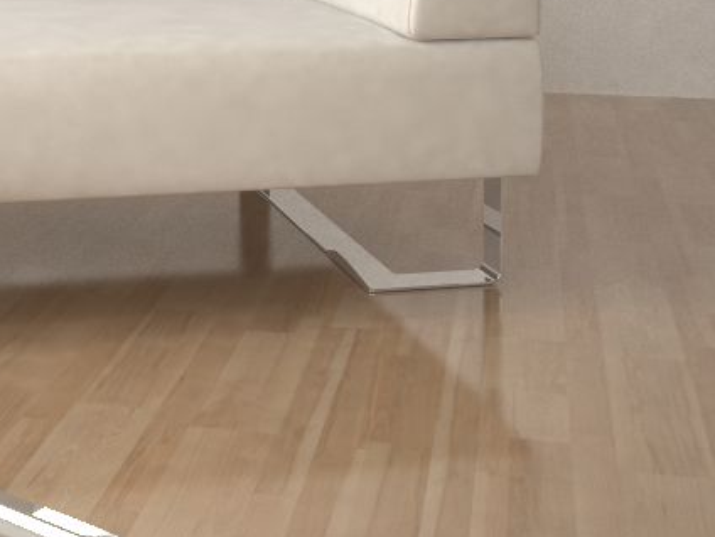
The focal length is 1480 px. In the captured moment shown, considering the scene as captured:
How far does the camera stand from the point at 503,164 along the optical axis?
2027mm

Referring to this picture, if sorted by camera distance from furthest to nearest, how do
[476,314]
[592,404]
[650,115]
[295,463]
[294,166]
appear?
[650,115]
[476,314]
[294,166]
[592,404]
[295,463]

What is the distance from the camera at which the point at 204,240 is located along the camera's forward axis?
240 centimetres

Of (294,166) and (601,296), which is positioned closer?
(294,166)

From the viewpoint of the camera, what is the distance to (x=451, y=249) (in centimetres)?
240

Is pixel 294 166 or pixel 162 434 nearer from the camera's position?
pixel 162 434

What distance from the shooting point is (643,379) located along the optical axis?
189 cm

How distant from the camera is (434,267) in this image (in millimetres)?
2302

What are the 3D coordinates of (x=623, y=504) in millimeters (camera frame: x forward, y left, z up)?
(1566, -250, -215)

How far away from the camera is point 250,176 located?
1920mm

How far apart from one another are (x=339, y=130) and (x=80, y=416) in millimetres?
499

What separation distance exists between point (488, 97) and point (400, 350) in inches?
13.6

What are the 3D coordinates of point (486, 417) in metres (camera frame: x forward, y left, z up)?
(1.76, -0.14, -0.16)

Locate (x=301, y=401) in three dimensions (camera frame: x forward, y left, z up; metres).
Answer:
(1.78, 0.07, -0.15)

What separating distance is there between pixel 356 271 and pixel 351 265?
3 cm

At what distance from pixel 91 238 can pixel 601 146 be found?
1229 millimetres

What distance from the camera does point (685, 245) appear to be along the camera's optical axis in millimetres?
2460

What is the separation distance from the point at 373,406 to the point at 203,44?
19.0 inches

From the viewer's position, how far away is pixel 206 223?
2503mm

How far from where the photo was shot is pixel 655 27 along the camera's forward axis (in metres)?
3.70

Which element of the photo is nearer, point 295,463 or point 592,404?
point 295,463

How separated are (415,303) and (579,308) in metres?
0.22

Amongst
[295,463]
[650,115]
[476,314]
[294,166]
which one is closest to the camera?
[295,463]
